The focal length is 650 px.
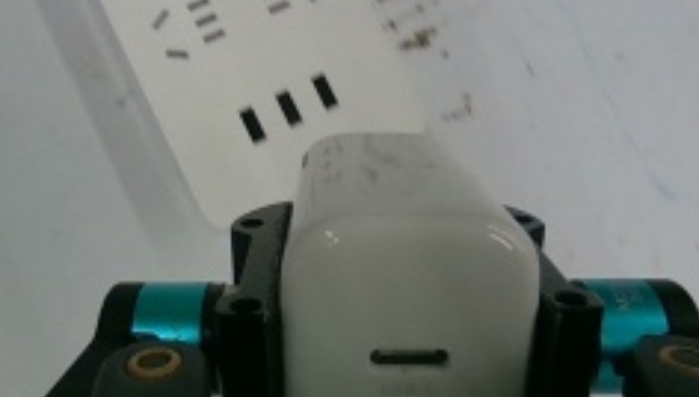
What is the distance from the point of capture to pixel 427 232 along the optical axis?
7.3cm

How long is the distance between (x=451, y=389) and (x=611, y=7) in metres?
0.24

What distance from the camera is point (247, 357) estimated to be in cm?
7.6

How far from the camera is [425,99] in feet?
0.86

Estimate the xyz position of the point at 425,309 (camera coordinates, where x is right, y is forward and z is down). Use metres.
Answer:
(0.009, 0.075, 0.013)

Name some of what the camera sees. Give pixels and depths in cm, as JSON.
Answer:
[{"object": "white charger", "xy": [410, 365], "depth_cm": 7.7}]

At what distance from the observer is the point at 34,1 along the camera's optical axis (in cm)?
24.5

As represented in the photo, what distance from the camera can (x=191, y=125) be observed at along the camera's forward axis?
0.22 metres

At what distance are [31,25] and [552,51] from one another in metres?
0.21

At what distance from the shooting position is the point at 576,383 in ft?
0.26

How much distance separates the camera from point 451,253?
0.07 metres

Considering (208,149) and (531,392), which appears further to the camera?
(208,149)

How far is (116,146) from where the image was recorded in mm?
245

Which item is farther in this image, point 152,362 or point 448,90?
point 448,90

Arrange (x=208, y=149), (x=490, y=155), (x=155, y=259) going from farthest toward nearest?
(x=490, y=155) > (x=155, y=259) > (x=208, y=149)

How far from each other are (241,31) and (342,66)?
0.123ft

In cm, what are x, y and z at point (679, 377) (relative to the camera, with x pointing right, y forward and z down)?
(3.5, 6.9, 1.9)

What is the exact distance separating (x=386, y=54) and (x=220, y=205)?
0.08 metres
